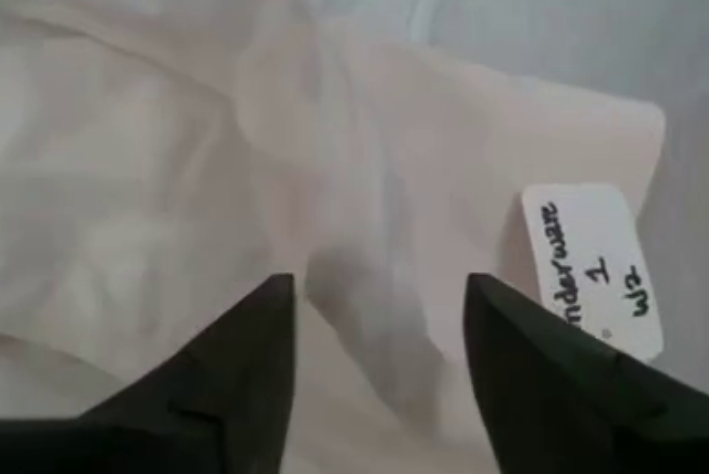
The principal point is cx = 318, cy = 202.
Relative to the camera, where is the handwritten tag? Axes are x right, y down, z forward; units are cm.
(7.5, 1.4, 16.6)
